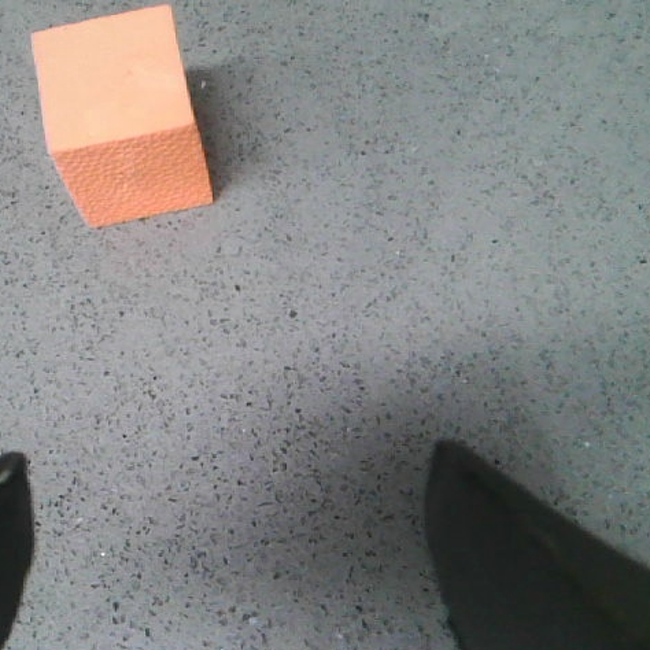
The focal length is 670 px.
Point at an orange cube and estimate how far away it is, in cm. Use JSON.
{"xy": [124, 140], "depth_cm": 26.1}
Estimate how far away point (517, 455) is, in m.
0.261
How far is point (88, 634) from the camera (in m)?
0.249
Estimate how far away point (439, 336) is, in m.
0.282
